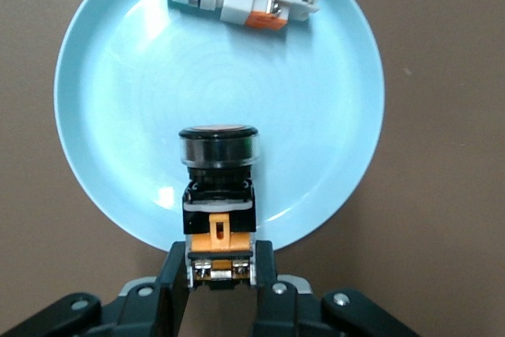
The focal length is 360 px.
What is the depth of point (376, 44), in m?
0.22
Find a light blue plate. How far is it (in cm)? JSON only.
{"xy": [151, 67], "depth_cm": 20.5}
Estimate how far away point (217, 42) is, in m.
0.21
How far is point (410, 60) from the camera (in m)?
0.23
